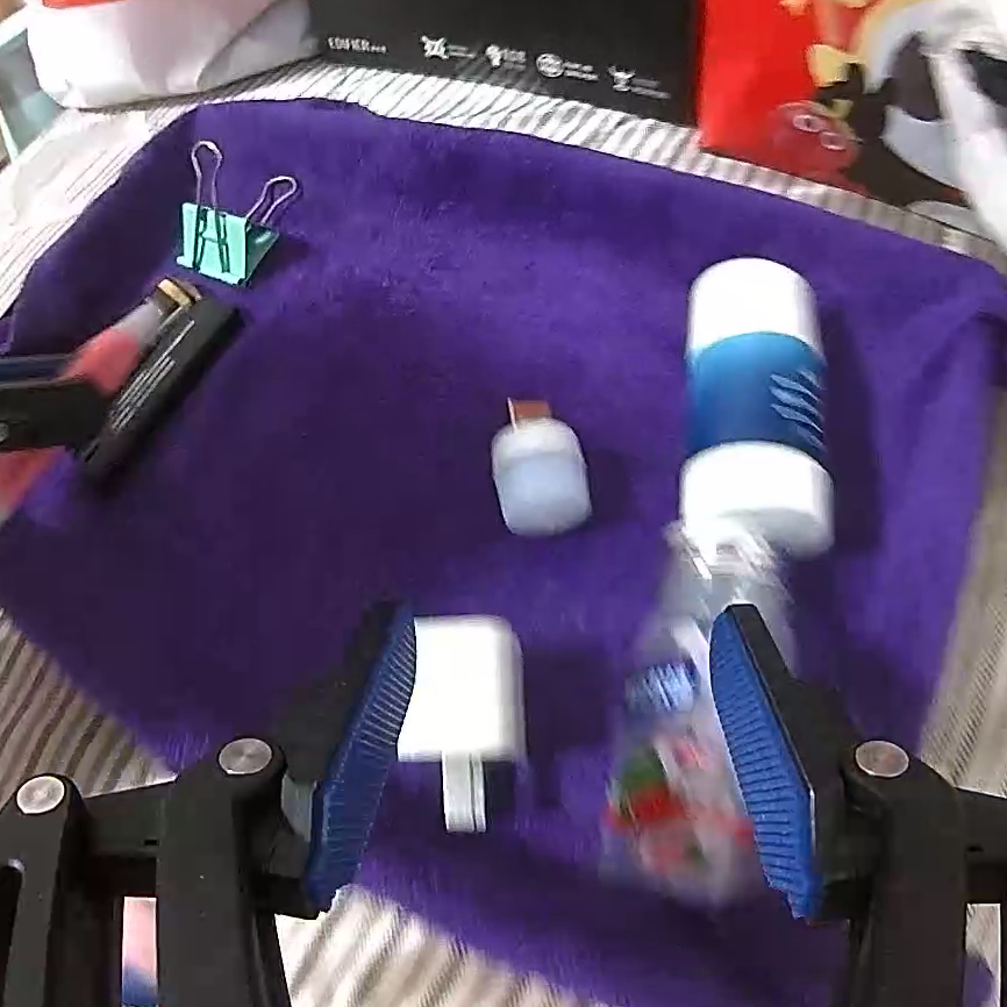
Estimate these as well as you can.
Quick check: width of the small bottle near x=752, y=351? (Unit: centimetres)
3.3 centimetres.
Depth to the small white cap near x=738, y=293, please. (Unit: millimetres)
182 millimetres.
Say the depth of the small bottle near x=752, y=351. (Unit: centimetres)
17.2 centimetres.
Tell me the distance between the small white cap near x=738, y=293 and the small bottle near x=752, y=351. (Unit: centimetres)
1.9 centimetres.
